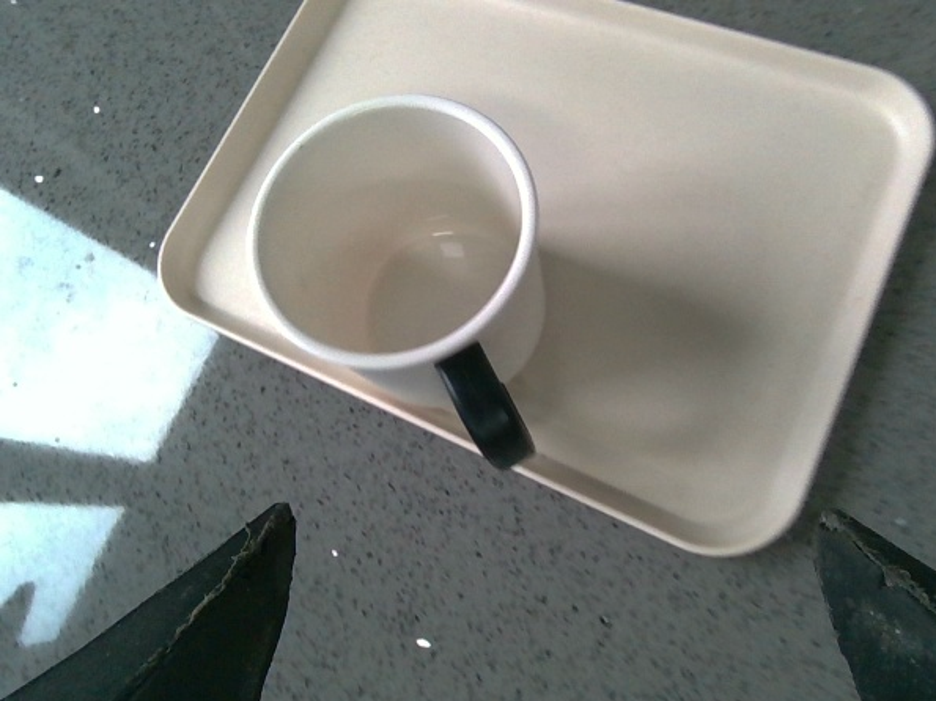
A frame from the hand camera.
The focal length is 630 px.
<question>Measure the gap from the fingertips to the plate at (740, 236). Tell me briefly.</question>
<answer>About 8.5 in.</answer>
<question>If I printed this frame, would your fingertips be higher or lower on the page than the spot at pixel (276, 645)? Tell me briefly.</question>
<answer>In the frame, the fingertips appear higher than the spot at pixel (276, 645).</answer>
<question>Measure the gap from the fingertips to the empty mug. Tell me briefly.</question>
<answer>About 8.1 in.</answer>
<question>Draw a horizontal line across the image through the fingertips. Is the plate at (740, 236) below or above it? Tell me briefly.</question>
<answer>The plate at (740, 236) appears above the fingertips in the image.</answer>
